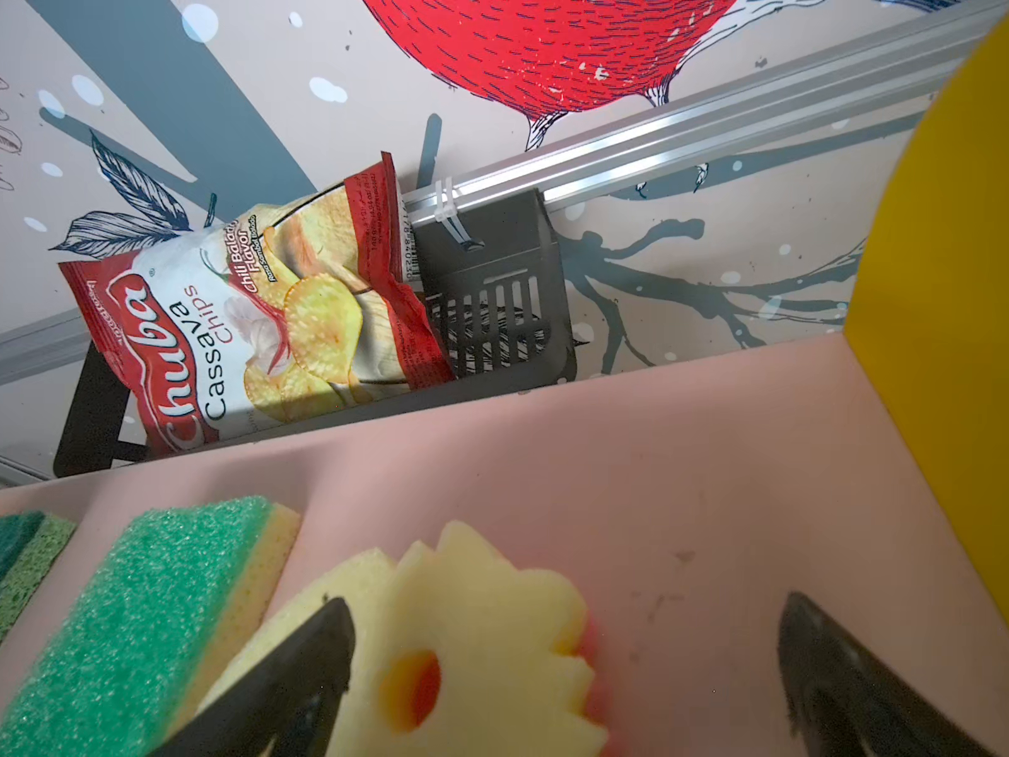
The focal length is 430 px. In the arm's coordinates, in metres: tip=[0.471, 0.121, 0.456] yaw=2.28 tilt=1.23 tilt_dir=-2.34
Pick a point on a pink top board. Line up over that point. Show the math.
Pink top board: pixel (709, 484)
Spot straight below the gripper: (595, 655)
Error right in the picture: about 0.042 m
Error up in the picture: about 0.043 m
Picture right, in the arm's axes = (cos(yaw), sin(yaw)) = (cos(2.28), sin(2.28)) = (-0.651, 0.759)
Picture up, in the arm's axes = (-sin(yaw), cos(yaw)) = (-0.759, -0.651)
Move = error right * picture right + error up * picture up = 0.042 * (-0.651, 0.759) + 0.043 * (-0.759, -0.651) = (-0.060, 0.004) m
Goal = tip + move = (0.471, 0.121) + (-0.060, 0.004) = (0.411, 0.125) m
Distance to move = sqrt((-0.060)^2 + 0.004^2) = 0.060 m
Lined up to begin with (within 0.02 m)? 0.060 >= 0.02, so no
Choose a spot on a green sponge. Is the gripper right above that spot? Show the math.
Green sponge: pixel (174, 597)
Spot straight below the gripper: (595, 655)
Error right in the picture: about -0.145 m
Error up in the picture: about 0.022 m
Picture right, in the arm's axes = (cos(yaw), sin(yaw)) = (cos(2.28), sin(2.28)) = (-0.651, 0.759)
Picture up, in the arm's axes = (-sin(yaw), cos(yaw)) = (-0.759, -0.651)
Move = error right * picture right + error up * picture up = -0.145 * (-0.651, 0.759) + 0.022 * (-0.759, -0.651) = (0.078, -0.124) m
Goal = tip + move = (0.471, 0.121) + (0.078, -0.124) = (0.549, -0.003) m
Distance to move = sqrt(0.078^2 + (-0.124)^2) = 0.146 m
Lined up (within 0.02 m)? 0.146 >= 0.02, so no
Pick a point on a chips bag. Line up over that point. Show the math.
Chips bag: pixel (259, 324)
Spot straight below the gripper: (595, 655)
Error right in the picture: about -0.227 m
Error up in the picture: about 0.201 m
Picture right, in the arm's axes = (cos(yaw), sin(yaw)) = (cos(2.28), sin(2.28)) = (-0.651, 0.759)
Picture up, in the arm's axes = (-sin(yaw), cos(yaw)) = (-0.759, -0.651)
Move = error right * picture right + error up * picture up = -0.227 * (-0.651, 0.759) + 0.201 * (-0.759, -0.651) = (-0.005, -0.303) m
Goal = tip + move = (0.471, 0.121) + (-0.005, -0.303) = (0.466, -0.182) m
Distance to move = sqrt((-0.005)^2 + (-0.303)^2) = 0.303 m
Lined up to begin with (within 0.02 m)? 0.303 >= 0.02, so no
